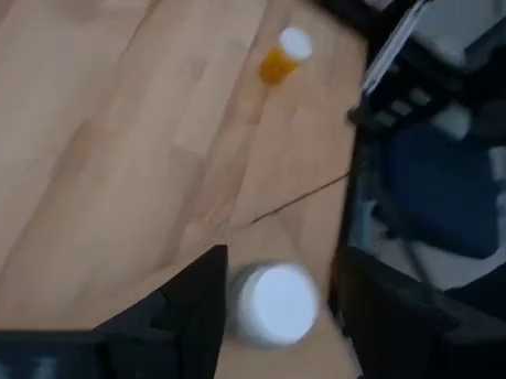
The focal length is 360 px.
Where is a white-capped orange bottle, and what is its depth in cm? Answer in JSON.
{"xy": [283, 55], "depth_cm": 44.8}
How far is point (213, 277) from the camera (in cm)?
8.1
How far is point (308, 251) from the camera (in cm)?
44.9
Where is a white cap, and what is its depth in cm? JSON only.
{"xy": [275, 303], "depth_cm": 23.0}
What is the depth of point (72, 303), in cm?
31.8
